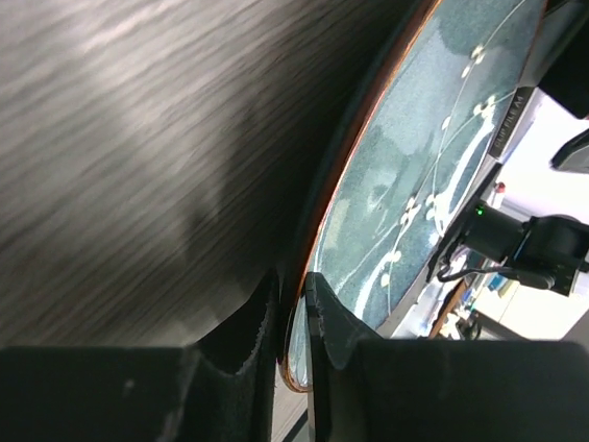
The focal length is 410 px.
At what distance from the camera does the spot at (414, 196) appear in centimeters? -> ~22.4 centimetres
Who's closer to the camera, the spot at (27, 227) or the spot at (433, 87)? -> The spot at (27, 227)
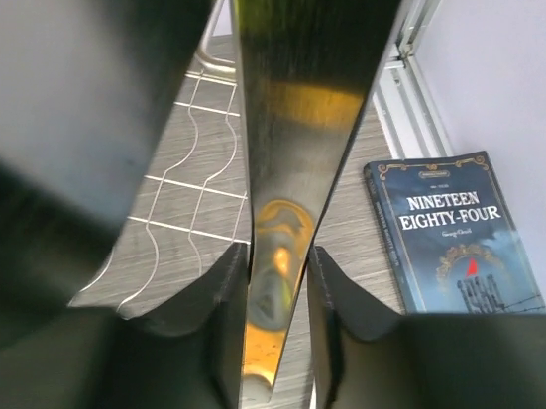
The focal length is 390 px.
At what distance from the camera does the spot at (436, 76) appear in centimeters? -> ~48.2 centimetres
Who's closer to the camera, the spot at (228, 141) or the spot at (234, 406)? -> The spot at (234, 406)
